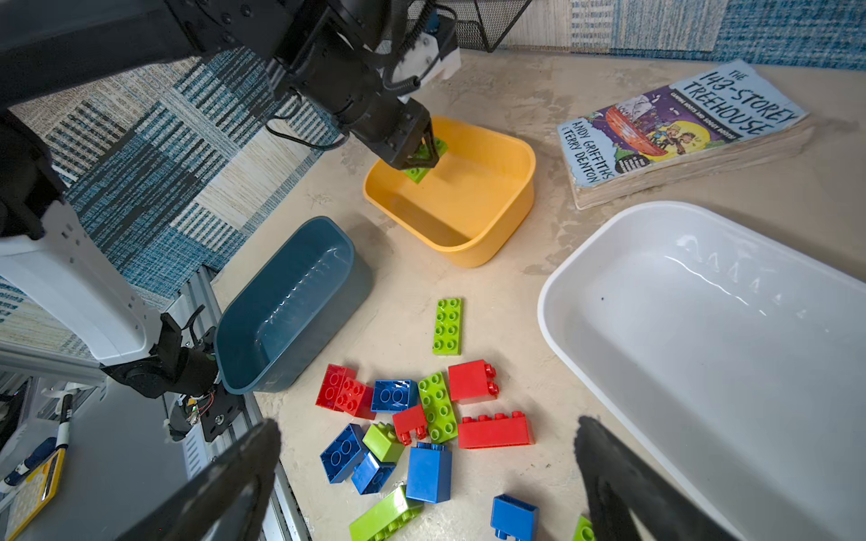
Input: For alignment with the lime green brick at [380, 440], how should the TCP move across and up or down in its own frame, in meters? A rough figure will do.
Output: Move 0.05 meters to the left and 0.21 meters down.
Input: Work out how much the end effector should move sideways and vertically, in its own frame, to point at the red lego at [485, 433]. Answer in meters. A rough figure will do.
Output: To center the red lego at [485, 433] on the tool axis, the gripper moves 0.05 meters to the right and 0.16 meters down.
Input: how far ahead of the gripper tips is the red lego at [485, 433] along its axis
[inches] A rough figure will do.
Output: About 5 inches along the axis.
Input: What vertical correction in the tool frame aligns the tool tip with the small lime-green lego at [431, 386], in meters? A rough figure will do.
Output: The gripper should go 0.17 meters down.
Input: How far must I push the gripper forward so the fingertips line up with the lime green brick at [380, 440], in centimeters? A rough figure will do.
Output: Roughly 15 centimeters ahead of the tips.
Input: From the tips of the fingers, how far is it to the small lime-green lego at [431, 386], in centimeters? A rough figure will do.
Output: 26 centimeters in a straight line.
